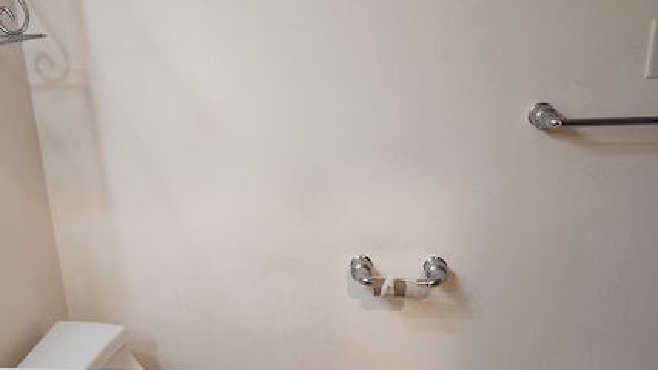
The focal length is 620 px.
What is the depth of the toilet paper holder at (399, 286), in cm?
157.5
